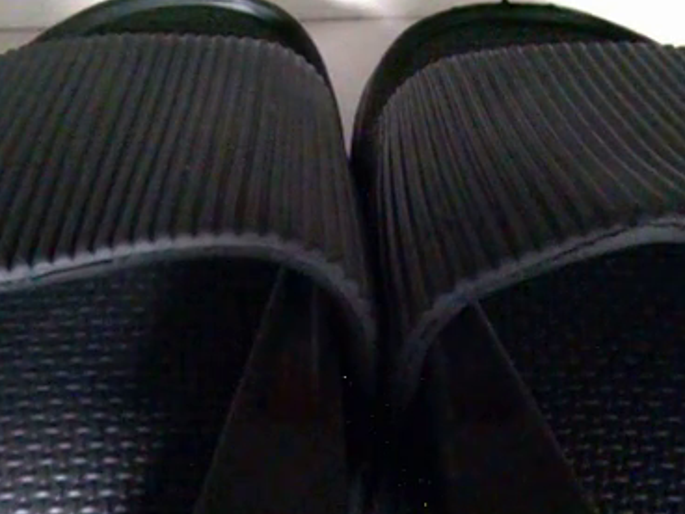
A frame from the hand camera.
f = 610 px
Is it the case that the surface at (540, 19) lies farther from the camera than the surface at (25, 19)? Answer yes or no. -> No
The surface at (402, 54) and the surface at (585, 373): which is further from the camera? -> The surface at (402, 54)
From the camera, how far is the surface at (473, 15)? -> About 0.144 m
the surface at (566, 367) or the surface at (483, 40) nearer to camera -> The surface at (566, 367)
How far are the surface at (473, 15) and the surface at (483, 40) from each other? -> About 0.009 m
